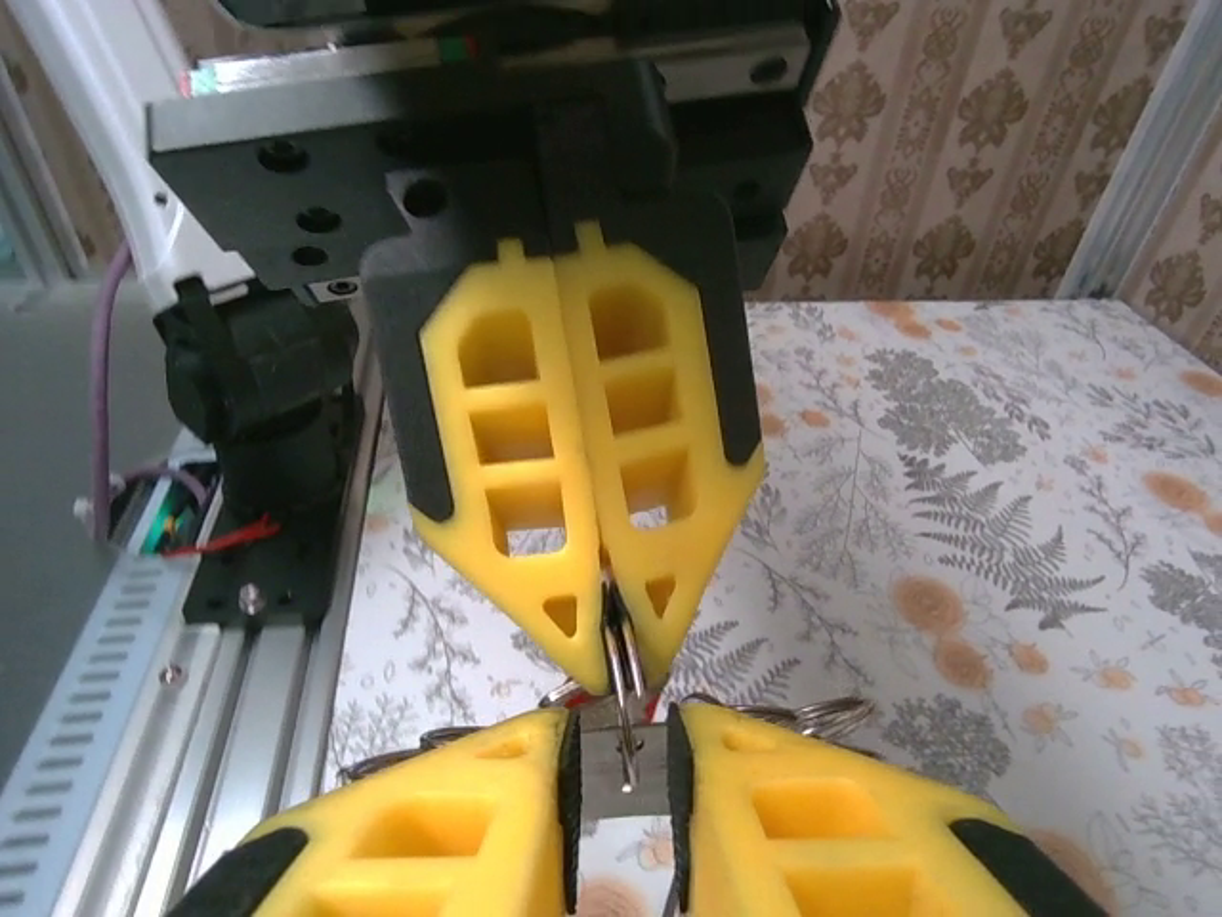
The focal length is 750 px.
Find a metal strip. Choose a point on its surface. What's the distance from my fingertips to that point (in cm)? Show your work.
Where the fingertips would meet: pixel (626, 742), depth ≈ 9.3 cm
Metal strip: pixel (1180, 106), depth ≈ 68.8 cm
Ahead = object depth − fingertip depth = 68.8 − 9.3 = 59.5 cm
Right of the fingertips ≈ 52.5 cm
Down from the fingertips ≈ -36.3 cm
Total distance = √(ahead² + right² + down²) = √(59.5² + 52.5² + (-36.3)²) = 87.3 cm
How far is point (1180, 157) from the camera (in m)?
0.708
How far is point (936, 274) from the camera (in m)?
0.796
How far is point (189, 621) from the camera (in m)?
0.380
